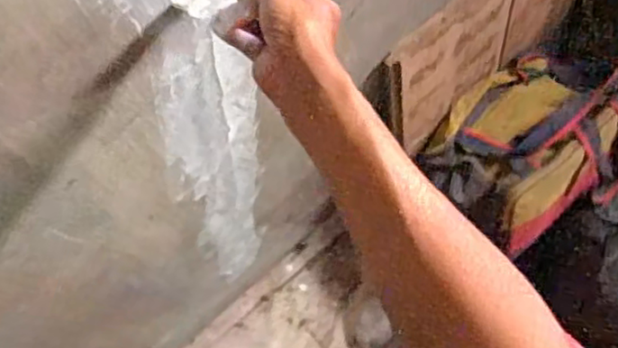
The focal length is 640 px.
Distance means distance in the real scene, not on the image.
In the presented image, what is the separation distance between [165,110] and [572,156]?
74.0cm

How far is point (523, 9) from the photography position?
1116 millimetres

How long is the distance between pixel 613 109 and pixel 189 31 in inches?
32.91

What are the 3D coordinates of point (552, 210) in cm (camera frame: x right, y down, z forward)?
(42.8, 5.8, 113.5)

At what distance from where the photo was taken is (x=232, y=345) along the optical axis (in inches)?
53.38

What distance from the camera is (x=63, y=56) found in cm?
48.6

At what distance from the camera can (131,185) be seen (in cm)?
70.9

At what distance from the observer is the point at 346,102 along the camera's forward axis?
386 millimetres

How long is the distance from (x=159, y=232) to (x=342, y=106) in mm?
524

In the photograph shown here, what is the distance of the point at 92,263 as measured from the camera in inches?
31.21

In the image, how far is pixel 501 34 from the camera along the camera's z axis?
3.684ft

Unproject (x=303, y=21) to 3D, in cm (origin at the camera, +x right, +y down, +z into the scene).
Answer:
(-0.4, -9.9, 39.6)

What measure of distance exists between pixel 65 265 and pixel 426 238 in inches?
20.56

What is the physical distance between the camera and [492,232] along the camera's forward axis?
112.2cm

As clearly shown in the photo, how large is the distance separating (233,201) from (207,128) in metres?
0.23

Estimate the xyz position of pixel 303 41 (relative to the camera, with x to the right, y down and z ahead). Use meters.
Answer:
(-0.004, -0.084, 0.391)

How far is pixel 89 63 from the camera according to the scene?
51.3cm
